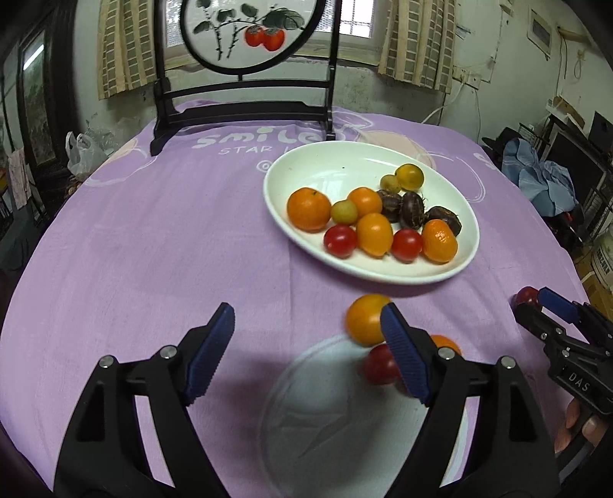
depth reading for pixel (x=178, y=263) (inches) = 7.9
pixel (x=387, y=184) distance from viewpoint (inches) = 11.0
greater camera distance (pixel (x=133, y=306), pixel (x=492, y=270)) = pixel (x=492, y=270)
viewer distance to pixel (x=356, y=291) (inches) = 7.7
